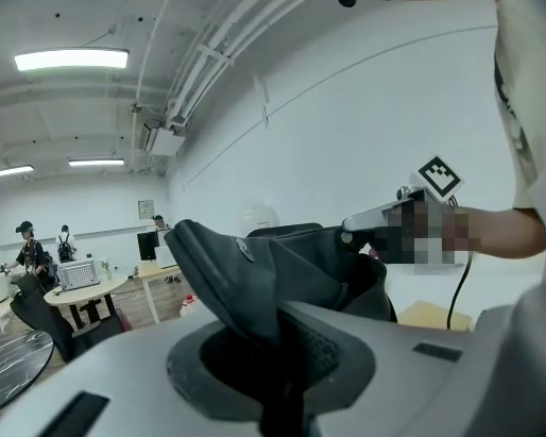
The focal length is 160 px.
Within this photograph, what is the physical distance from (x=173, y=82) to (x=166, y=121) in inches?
27.34

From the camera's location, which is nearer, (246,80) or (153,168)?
(246,80)

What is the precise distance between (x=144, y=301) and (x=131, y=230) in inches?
118.66

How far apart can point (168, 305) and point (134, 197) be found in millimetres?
3964

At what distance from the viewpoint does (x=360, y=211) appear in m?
1.019

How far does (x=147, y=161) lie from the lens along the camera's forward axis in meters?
3.928

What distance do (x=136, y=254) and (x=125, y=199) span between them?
1880 mm

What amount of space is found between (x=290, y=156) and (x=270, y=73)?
1.049m

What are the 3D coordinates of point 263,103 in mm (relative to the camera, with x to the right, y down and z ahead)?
(-87, -1224, 1492)

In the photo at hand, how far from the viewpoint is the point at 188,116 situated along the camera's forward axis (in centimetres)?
201.6

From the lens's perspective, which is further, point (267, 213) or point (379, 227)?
point (267, 213)

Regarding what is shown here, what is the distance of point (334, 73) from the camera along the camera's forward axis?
976 millimetres

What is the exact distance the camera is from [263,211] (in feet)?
4.785

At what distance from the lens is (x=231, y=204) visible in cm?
207.4

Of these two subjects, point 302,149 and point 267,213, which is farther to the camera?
point 267,213

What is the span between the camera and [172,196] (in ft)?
14.359

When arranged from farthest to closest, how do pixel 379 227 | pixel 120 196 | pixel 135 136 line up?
pixel 120 196, pixel 135 136, pixel 379 227

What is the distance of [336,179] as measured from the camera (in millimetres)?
1112

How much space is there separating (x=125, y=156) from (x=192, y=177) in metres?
2.615

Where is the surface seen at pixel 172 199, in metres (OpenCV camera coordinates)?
(-3.049, -0.585, 4.362)

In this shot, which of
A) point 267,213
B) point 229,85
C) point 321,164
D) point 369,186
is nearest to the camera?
point 369,186

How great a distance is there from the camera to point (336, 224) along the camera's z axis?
1.148m

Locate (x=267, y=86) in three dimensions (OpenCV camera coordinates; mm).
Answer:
(-51, -1436, 1455)
